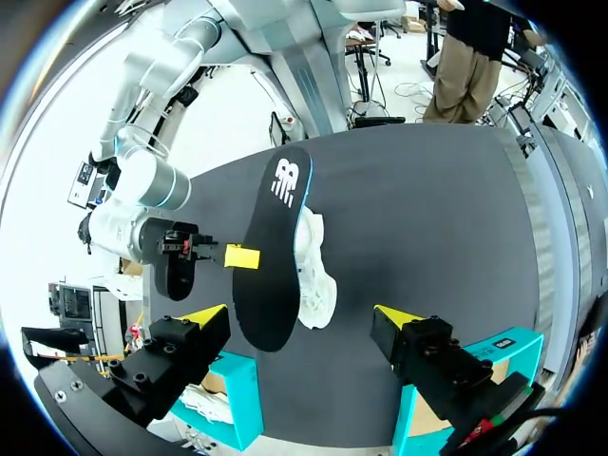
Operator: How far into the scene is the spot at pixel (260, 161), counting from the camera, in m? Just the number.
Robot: 0.631
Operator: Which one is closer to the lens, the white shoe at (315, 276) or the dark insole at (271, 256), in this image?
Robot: dark insole
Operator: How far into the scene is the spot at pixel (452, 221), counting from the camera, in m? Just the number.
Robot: 0.405
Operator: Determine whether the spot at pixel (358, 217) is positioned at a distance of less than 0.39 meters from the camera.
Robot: no
